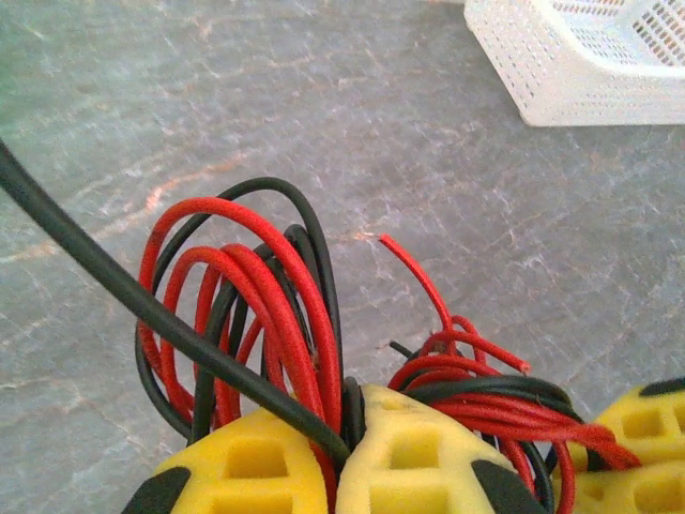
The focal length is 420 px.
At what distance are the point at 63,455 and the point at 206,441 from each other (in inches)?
8.09

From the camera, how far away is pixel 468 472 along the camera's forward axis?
0.060 m

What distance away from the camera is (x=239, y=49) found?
1.307 feet

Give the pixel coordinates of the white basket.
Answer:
(599, 54)

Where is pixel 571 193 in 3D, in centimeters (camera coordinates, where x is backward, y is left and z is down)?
(-41.7, -23.3, -6.5)

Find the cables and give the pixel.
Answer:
[257,311]

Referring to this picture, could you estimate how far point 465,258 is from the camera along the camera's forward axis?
0.345m

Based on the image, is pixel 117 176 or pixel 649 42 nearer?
pixel 117 176

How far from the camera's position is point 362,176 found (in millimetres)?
360

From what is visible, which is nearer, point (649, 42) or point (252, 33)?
point (252, 33)

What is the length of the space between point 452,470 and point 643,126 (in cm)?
60.0

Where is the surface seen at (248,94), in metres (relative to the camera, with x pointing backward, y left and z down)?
(-0.373, 0.079, -0.145)

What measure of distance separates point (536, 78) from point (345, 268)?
0.911 feet

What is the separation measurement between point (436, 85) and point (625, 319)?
29.0cm

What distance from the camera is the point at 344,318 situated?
0.965 feet

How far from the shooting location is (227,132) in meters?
0.347

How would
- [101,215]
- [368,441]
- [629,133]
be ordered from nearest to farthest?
[368,441]
[101,215]
[629,133]

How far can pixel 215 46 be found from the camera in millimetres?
392

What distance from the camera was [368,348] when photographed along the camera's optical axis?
0.288m
